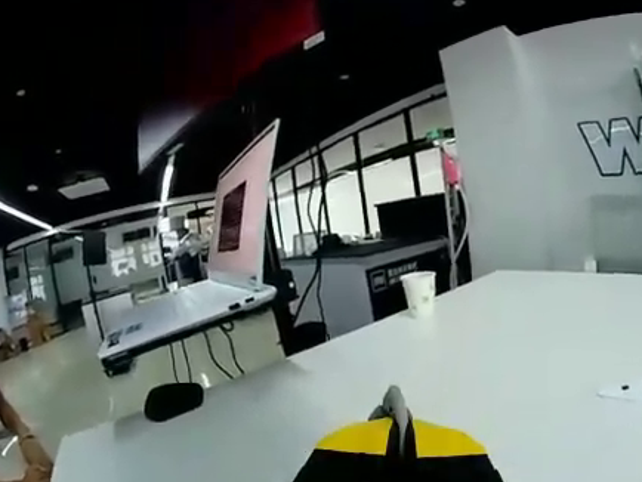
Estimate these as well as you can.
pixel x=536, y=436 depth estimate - 18.0 centimeters.
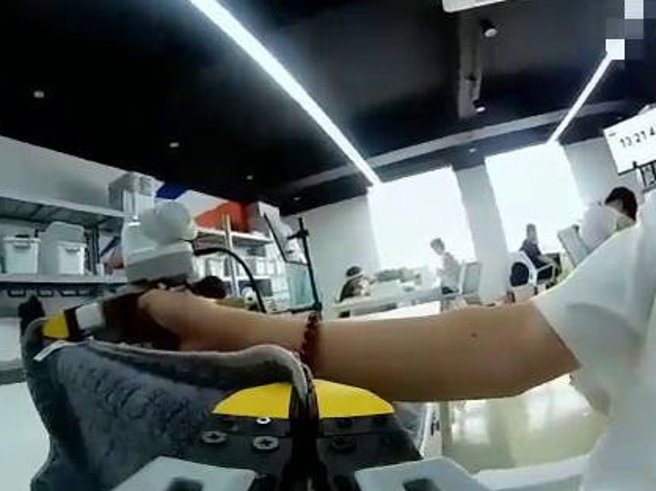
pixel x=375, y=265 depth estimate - 605.7 centimeters.
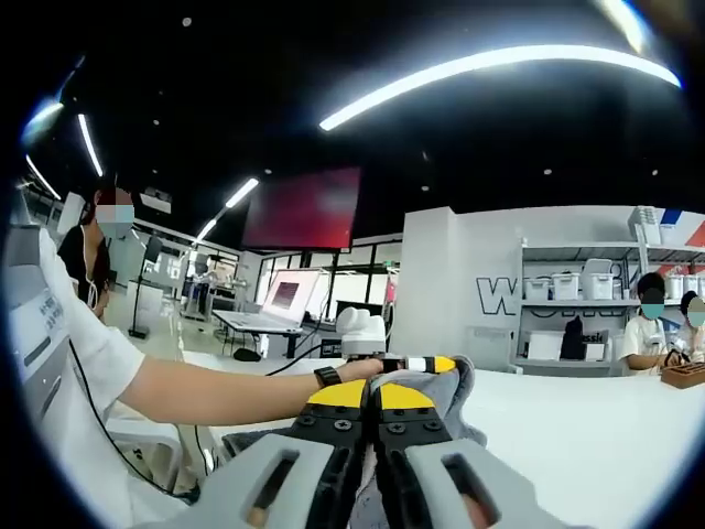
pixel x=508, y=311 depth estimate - 241.3 centimeters.
